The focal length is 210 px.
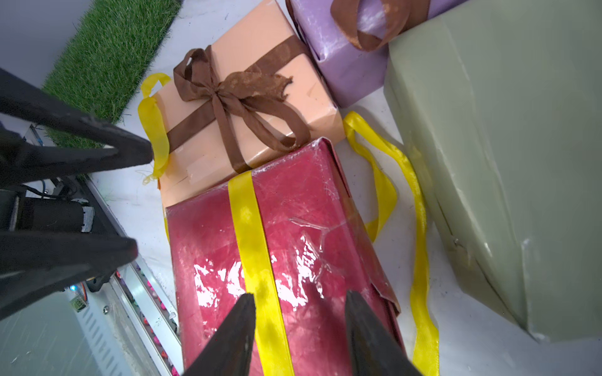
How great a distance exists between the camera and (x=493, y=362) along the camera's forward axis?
5.76 inches

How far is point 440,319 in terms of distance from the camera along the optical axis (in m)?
0.160

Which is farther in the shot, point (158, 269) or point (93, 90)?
point (93, 90)

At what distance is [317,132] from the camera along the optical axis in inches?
6.39

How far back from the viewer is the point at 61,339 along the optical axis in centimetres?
29.3

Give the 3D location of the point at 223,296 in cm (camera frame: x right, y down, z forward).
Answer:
(-4.9, 6.9, 13.9)

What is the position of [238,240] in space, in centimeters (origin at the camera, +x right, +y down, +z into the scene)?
(-4.0, 3.5, 14.1)

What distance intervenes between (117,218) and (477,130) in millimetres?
405

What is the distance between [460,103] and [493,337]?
0.504 ft

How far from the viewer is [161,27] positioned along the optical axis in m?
0.330

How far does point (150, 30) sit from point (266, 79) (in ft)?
0.993

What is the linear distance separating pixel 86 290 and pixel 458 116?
17.69 inches

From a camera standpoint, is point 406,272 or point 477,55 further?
point 406,272

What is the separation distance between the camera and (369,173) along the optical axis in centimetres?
19.5

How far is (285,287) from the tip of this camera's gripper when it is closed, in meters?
0.032

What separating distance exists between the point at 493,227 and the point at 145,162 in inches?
7.44

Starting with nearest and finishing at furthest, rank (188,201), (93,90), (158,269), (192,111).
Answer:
1. (188,201)
2. (192,111)
3. (158,269)
4. (93,90)

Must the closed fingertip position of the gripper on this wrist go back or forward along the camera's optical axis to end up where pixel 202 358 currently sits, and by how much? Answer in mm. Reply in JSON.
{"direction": "back", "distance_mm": 34}

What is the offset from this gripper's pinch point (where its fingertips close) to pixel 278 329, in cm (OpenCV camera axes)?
(-1.1, 2.8, 2.8)

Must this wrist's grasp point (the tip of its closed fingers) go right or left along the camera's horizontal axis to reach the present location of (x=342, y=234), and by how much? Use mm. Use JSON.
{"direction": "right", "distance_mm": 25}

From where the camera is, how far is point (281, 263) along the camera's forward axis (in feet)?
0.423

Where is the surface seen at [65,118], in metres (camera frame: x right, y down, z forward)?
(-0.102, -0.027, 0.093)

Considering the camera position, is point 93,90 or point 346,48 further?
point 93,90

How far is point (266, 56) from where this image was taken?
0.174 m

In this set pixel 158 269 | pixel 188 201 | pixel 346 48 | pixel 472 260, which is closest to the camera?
pixel 472 260

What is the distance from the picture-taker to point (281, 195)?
0.137 m

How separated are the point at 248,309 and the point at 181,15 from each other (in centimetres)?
41.7
